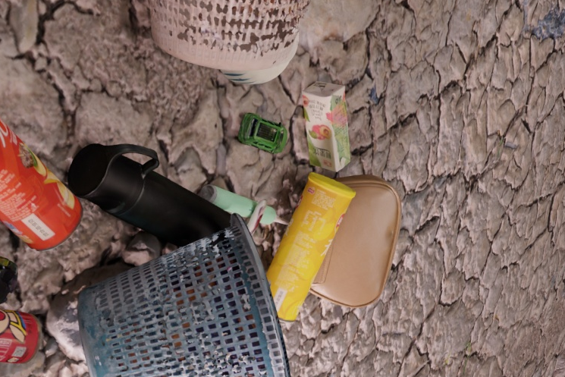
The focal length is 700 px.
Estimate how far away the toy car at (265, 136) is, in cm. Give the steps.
Edges: (240, 125), (287, 141)
Physical span parallel to the image plane: about 6.7 cm
Apparent span = sqrt((287 - 240)^2 + (141 - 125)^2) = 50 px
Distance from the camera = focal length * physical span / apparent span = 700 * 6.7 / 50 = 93.8 cm
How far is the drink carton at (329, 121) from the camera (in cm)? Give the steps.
Edges: (322, 81), (332, 171)
Physical span parallel to the image plane: about 13.1 cm
Apparent span = sqrt((332 - 322)^2 + (171 - 81)^2) = 91 px
Distance from the camera = focal length * physical span / apparent span = 700 * 13.1 / 91 = 100.8 cm
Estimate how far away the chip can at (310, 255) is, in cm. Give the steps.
Edges: (342, 183), (278, 318)
Physical span parallel to the image plane: about 21.6 cm
Apparent span = sqrt((342 - 278)^2 + (318 - 183)^2) = 149 px
Distance from the camera = focal length * physical span / apparent span = 700 * 21.6 / 149 = 101.5 cm
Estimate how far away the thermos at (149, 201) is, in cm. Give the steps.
Edges: (78, 151), (221, 230)
Physical span parallel to the image plane: about 18.7 cm
Apparent span = sqrt((221 - 78)^2 + (230 - 151)^2) = 163 px
Distance from the camera = focal length * physical span / apparent span = 700 * 18.7 / 163 = 80.3 cm
